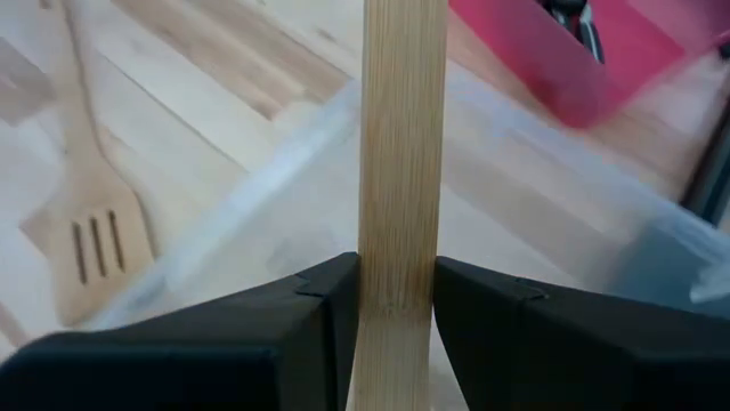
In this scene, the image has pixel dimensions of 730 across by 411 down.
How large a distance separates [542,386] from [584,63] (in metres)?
0.28

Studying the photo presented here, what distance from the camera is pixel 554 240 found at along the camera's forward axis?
27.2 cm

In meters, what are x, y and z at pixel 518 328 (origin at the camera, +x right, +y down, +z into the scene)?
(0.025, 0.020, 0.061)

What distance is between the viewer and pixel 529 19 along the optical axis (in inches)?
11.45

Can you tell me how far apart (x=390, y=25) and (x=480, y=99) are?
244 mm

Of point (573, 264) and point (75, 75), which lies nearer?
point (573, 264)

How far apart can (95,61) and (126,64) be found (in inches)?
1.05

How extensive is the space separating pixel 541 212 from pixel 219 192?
24.2 cm

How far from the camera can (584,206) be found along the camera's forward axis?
0.932ft

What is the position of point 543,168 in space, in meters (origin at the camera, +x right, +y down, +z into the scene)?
(0.143, -0.031, 0.296)

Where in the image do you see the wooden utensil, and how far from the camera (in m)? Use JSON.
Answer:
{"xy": [399, 171], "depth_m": 0.098}

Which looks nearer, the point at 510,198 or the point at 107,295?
the point at 107,295

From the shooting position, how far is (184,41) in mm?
331

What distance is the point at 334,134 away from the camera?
300 mm

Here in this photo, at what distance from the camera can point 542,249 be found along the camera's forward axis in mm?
269

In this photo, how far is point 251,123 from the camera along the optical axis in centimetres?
30.0

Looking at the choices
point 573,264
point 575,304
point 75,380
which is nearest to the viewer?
point 75,380

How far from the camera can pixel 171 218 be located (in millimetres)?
265
